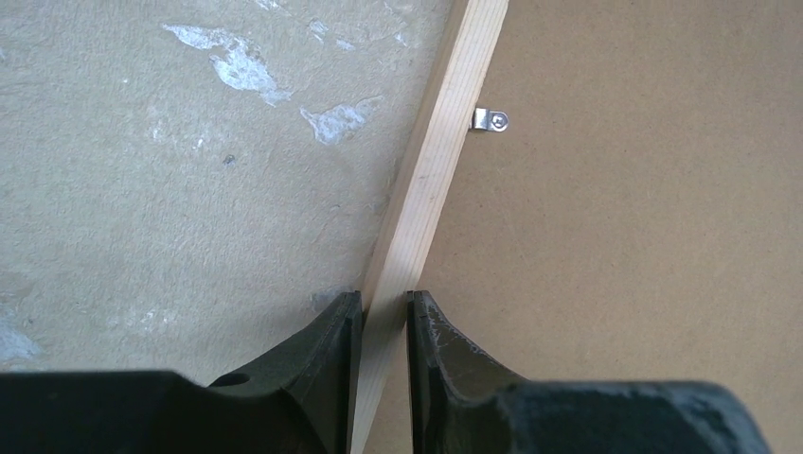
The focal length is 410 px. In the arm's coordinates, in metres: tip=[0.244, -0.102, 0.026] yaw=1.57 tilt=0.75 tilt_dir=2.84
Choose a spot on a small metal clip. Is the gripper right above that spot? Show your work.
Small metal clip: pixel (489, 120)
Where the gripper would land: (385, 298)
Error right in the image ~ 0.046 m
Error up in the image ~ 0.068 m
Image right, in the arm's axes = (cos(yaw), sin(yaw)) = (cos(1.57), sin(1.57)) = (0.001, 1.000)
Image up, in the arm's axes = (-sin(yaw), cos(yaw)) = (-1.000, 0.001)
Move = error right * image right + error up * image up = 0.046 * (0.001, 1.000) + 0.068 * (-1.000, 0.001) = (-0.068, 0.046) m
New position = tip + move = (0.244, -0.102) + (-0.068, 0.046) = (0.176, -0.056) m
Distance to move = sqrt((-0.068)**2 + 0.046**2) = 0.082 m
Lined up (within 0.02 m)? 0.082 >= 0.02, so no
